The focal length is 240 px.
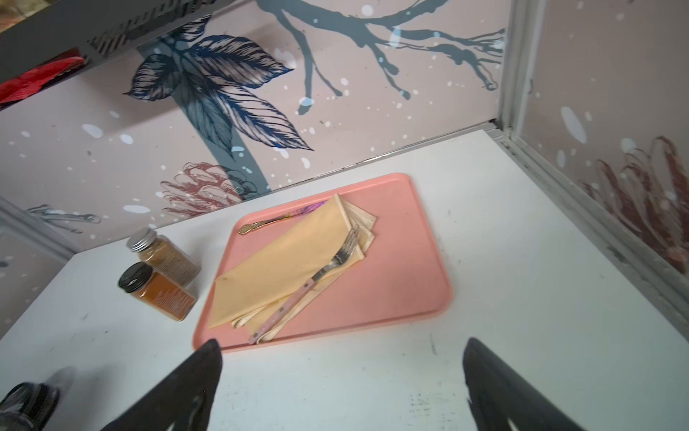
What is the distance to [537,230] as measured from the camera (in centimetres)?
32.8

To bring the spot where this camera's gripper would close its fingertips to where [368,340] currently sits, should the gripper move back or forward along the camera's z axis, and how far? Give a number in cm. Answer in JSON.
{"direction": "forward", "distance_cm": 20.7}

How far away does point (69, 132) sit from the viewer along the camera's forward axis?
515mm

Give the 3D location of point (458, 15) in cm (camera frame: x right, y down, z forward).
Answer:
(20.4, -32.2, 42.2)

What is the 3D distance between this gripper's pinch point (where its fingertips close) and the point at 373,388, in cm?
21.9

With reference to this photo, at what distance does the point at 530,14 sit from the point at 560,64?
0.318 feet

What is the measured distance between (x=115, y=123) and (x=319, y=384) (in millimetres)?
625

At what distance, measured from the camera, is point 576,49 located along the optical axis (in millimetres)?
343

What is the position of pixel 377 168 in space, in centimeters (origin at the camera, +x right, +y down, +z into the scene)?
(7.7, -9.0, 52.5)

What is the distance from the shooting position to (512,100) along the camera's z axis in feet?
1.606

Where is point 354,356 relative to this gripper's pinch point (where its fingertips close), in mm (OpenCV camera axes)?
(14, 112, 200)

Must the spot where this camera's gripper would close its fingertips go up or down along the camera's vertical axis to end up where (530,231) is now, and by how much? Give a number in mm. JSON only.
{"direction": "up", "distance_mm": 27}

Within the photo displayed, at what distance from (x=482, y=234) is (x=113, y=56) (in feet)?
1.778

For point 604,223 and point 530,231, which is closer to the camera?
point 530,231

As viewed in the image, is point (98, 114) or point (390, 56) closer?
point (390, 56)

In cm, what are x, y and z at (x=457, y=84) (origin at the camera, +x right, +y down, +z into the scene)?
(23.6, -24.6, 49.5)

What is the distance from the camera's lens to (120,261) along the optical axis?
59.0 cm

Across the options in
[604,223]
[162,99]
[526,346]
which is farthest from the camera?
[162,99]

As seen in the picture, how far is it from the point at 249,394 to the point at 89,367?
0.326m

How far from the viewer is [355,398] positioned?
10.47 inches

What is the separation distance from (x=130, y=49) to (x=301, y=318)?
399 mm

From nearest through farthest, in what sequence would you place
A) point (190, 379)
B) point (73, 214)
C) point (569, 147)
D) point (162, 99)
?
1. point (190, 379)
2. point (569, 147)
3. point (162, 99)
4. point (73, 214)

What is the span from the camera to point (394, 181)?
47.0 cm

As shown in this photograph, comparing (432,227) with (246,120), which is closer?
(432,227)

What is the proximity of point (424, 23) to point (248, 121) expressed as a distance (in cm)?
38.7

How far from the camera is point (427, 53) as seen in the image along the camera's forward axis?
459mm

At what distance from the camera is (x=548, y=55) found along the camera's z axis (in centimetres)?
39.5
